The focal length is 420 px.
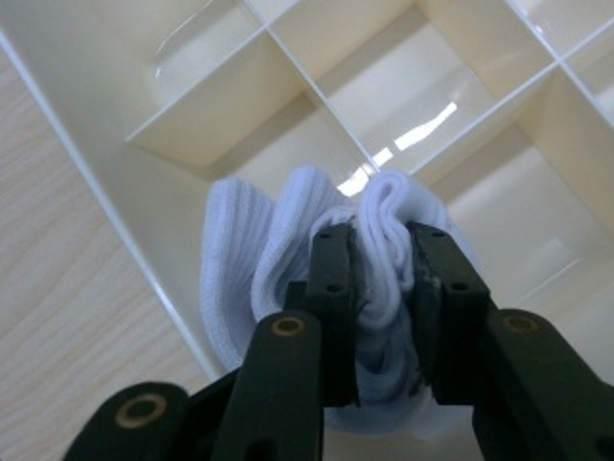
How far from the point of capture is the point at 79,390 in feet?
0.631

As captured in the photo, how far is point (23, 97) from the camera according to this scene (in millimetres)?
210

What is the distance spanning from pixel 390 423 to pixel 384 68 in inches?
5.26

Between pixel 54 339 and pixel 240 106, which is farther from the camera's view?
pixel 54 339

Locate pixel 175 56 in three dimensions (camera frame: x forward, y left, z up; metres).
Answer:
(0.190, 0.058, 0.077)

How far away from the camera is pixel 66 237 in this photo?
0.199 m

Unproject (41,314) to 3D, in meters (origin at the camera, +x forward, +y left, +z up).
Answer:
(0.200, 0.120, -0.038)

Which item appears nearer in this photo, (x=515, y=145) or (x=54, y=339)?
(x=515, y=145)

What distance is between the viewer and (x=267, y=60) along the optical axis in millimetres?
146

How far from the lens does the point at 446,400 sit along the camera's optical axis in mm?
78

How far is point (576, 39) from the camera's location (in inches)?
5.87

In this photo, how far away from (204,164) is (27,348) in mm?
118

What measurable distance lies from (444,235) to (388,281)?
0.017 meters

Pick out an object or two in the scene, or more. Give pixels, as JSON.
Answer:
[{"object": "white sock", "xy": [269, 246]}]

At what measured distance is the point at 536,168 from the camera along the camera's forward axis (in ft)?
0.494

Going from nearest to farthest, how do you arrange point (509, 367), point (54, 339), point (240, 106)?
point (509, 367) < point (240, 106) < point (54, 339)

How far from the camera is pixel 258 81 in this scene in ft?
0.502

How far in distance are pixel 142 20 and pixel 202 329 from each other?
0.147 meters
